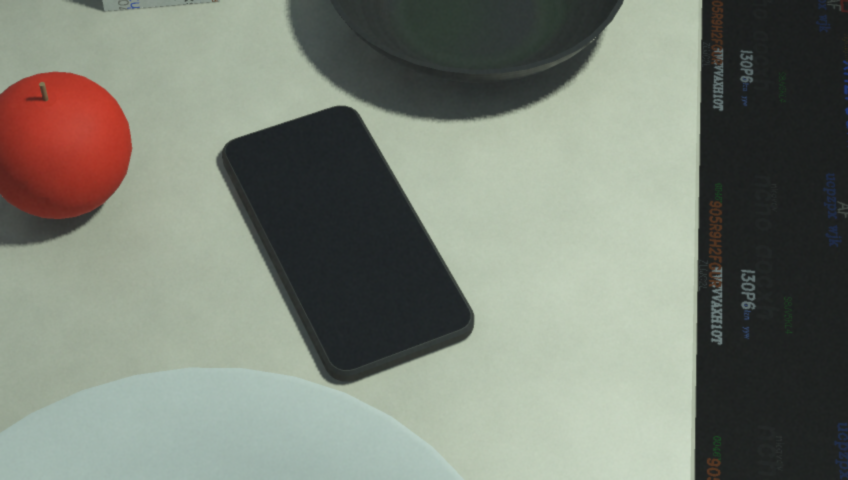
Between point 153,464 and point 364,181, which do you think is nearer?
point 153,464

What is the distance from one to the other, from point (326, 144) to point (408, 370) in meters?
0.132

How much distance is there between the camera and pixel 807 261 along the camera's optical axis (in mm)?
1650

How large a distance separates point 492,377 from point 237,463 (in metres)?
0.122

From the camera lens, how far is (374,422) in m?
0.681

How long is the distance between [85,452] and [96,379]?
1.92 inches

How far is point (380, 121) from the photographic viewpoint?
0.814m

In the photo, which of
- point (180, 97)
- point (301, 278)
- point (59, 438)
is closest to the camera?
point (59, 438)

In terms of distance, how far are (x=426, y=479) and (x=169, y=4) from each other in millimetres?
325

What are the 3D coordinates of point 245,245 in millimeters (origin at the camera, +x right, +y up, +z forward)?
(-85, -3, 765)

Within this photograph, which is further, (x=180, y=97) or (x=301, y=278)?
(x=180, y=97)

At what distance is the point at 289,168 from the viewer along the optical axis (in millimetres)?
784

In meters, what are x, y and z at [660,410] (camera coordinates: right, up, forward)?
(0.105, -0.076, 0.716)

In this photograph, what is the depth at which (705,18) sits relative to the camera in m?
1.857

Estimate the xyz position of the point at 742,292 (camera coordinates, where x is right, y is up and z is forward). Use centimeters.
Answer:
(32.1, -5.3, 162.4)

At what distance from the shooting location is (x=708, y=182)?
5.608 ft

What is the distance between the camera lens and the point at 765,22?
1855 mm

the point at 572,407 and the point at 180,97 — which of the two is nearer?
the point at 572,407

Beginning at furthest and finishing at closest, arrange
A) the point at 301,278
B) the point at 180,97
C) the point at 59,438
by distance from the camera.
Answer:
1. the point at 180,97
2. the point at 301,278
3. the point at 59,438

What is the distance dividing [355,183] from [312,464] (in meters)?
0.157

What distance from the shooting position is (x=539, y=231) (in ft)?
2.542

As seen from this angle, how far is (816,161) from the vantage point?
173.1 cm

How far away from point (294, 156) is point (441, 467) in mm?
194
